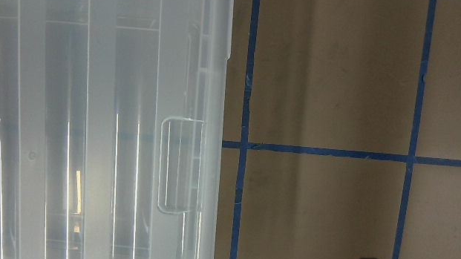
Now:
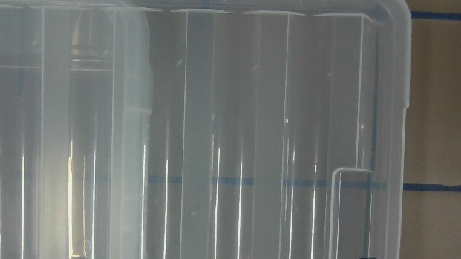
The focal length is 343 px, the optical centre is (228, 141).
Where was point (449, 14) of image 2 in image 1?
out of view
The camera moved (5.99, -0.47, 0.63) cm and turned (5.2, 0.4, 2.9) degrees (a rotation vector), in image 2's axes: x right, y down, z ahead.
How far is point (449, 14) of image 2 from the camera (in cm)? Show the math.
In image 1: out of view, so can't triangulate
Estimated depth ≈ 47.1 cm
